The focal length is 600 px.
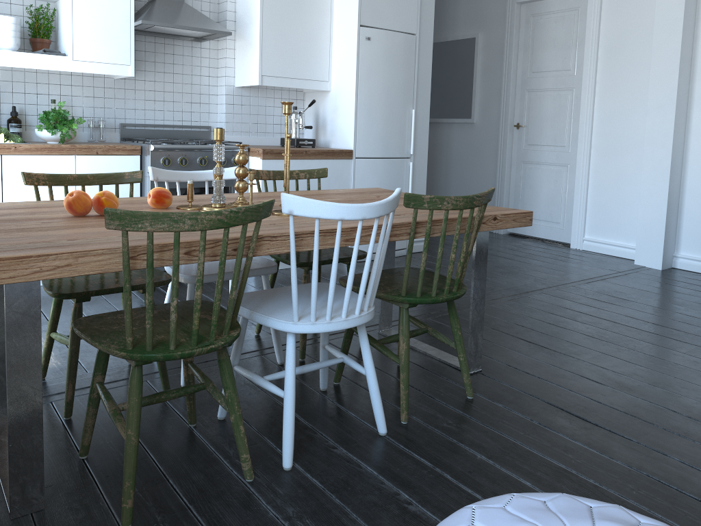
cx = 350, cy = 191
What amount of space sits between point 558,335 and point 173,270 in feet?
7.56

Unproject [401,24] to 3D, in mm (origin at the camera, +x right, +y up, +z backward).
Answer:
(402, 1315, -4754)

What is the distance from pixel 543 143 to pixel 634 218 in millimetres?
1167

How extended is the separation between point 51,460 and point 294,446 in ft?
2.42

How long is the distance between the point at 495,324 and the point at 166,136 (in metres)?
2.77

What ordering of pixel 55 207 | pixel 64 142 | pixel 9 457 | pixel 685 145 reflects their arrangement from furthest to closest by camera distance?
pixel 685 145
pixel 64 142
pixel 55 207
pixel 9 457

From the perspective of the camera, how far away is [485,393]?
2411 mm

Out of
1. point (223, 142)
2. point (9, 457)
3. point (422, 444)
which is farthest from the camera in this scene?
point (223, 142)

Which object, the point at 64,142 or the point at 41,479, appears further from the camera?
the point at 64,142

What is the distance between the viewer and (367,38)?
456 cm

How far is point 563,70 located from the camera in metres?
5.73

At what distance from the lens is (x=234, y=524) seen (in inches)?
61.6

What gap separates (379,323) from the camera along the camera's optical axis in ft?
10.1

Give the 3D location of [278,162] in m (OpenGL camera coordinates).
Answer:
(-0.51, 0.20, -4.22)

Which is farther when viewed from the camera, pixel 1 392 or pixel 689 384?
pixel 689 384

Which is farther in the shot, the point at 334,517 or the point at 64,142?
the point at 64,142

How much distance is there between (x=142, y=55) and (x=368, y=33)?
1674 millimetres

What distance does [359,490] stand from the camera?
1732 millimetres

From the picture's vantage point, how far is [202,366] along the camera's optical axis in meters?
2.57

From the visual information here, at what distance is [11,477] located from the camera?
5.06ft

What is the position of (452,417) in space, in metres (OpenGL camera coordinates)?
(0.37, -0.82, -2.19)

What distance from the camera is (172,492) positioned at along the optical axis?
169cm

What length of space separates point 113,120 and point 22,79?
0.63 metres
